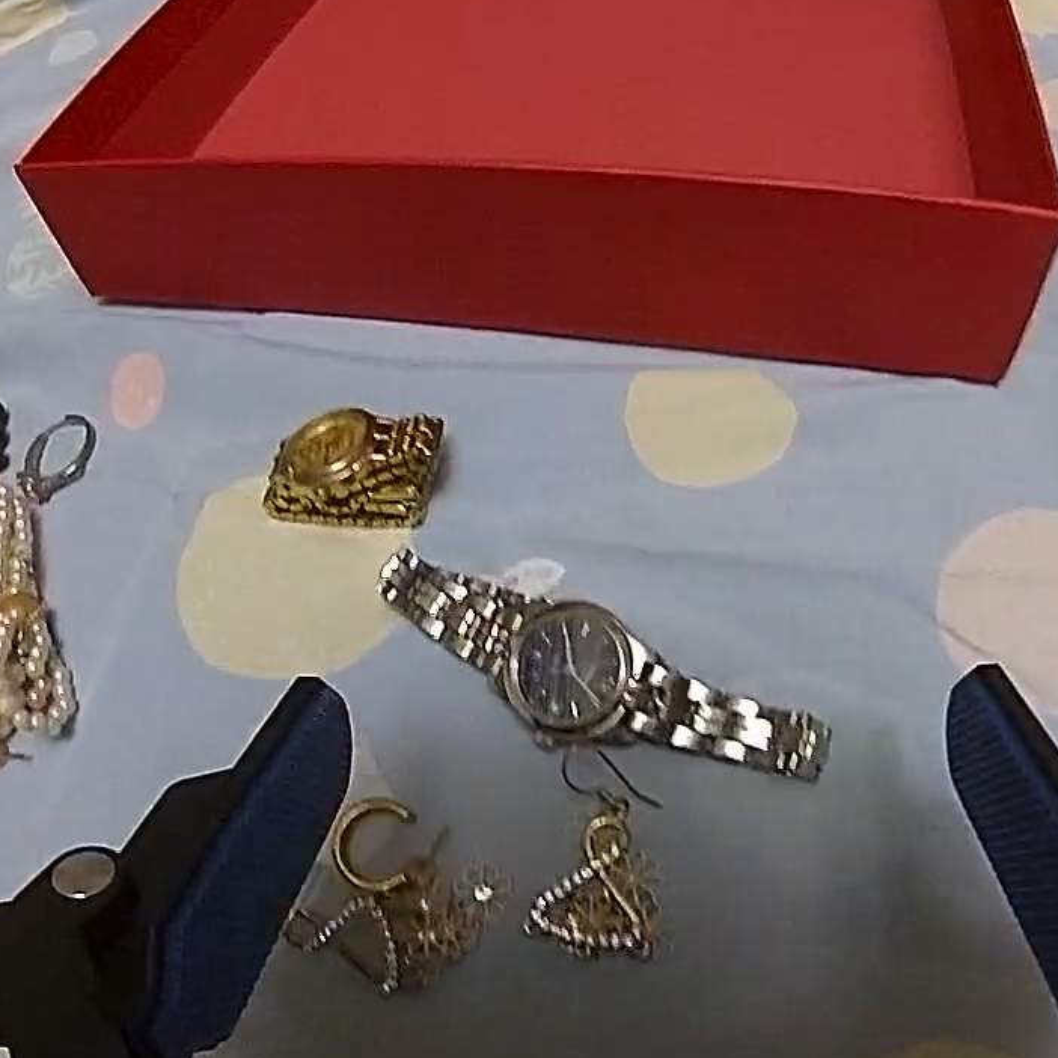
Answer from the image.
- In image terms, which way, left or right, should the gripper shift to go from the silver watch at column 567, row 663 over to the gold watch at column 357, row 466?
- Left.
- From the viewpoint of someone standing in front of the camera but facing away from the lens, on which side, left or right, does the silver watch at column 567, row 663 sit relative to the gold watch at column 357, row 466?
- Right.
